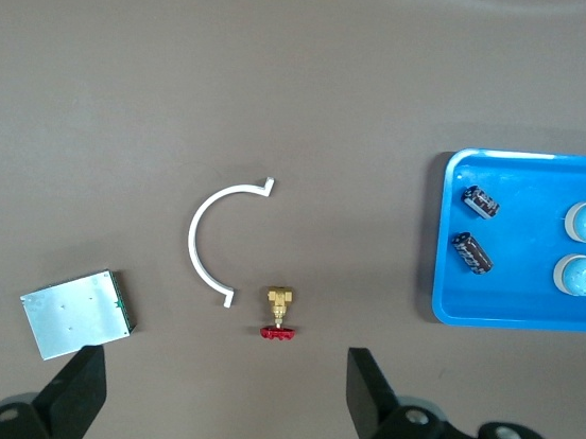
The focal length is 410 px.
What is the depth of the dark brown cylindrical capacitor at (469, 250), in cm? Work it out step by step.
Real span ≈ 7.0 cm
Edge pixels: (457, 235), (487, 272)
Apparent span = √((487 - 457)² + (272 - 235)²) = 48 px
Distance from the camera = focal length · real span / apparent span = 410 · 7.0 / 48 = 59.8 cm
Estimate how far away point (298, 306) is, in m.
0.628
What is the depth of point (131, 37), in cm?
58.6
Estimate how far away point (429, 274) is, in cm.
63.3
